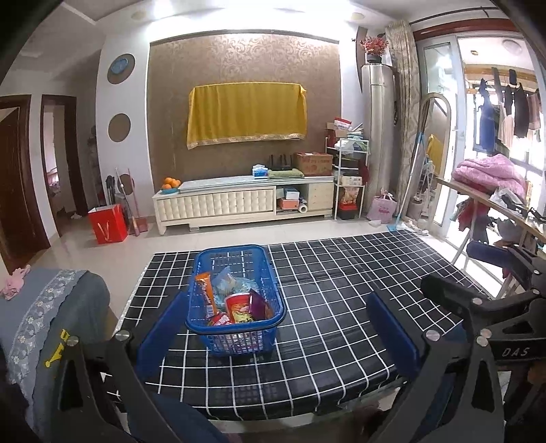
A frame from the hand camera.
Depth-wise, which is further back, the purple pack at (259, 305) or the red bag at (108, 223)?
red bag
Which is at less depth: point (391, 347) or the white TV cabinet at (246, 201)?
point (391, 347)
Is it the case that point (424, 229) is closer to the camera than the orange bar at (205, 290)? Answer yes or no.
no
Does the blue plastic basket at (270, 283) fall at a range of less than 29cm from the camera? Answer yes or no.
no
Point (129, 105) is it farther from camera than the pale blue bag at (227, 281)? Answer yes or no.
yes
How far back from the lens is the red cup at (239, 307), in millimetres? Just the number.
444
